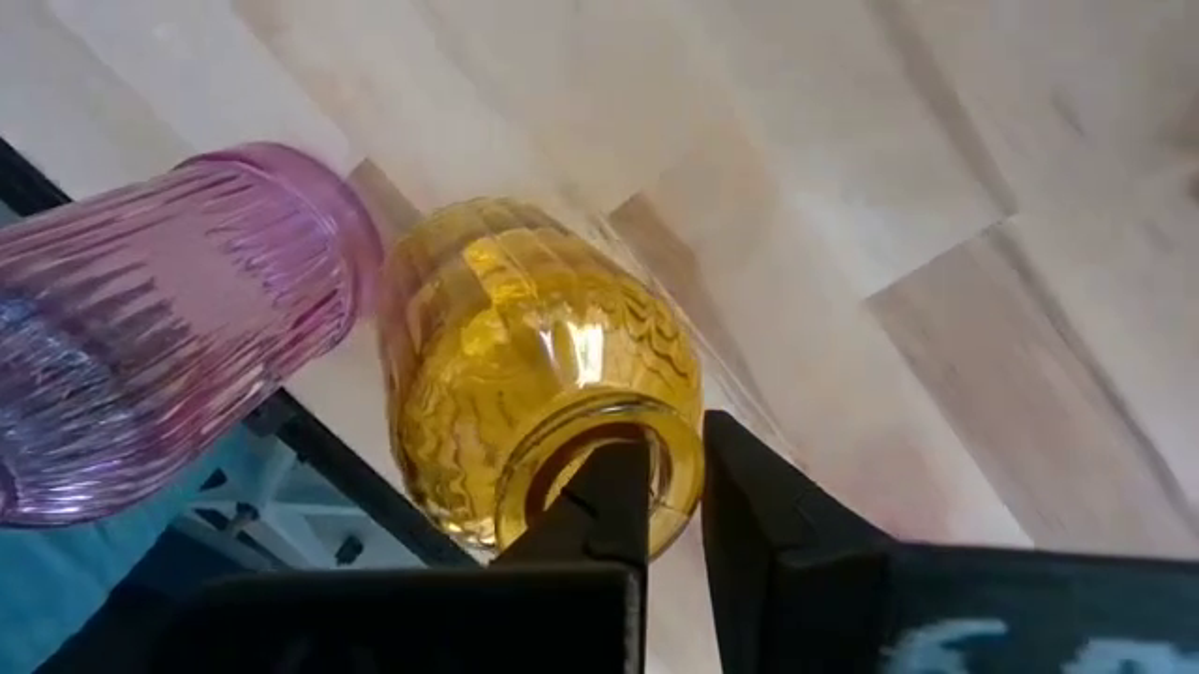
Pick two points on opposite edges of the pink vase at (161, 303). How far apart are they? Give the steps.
Actual size ≈ 6.4 cm
Opposite edges: (119, 188), (212, 443)
Size in pixels = √((212 - 119)² + (443 - 188)²) = 271 px
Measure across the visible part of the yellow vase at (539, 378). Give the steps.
Actual size ≈ 6.3 cm
Opposite edges: (386, 378), (701, 378)
Size in pixels = 701 - 386 = 315 px
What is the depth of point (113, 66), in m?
0.171
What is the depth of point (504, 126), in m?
0.163
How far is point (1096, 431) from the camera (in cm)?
18.1
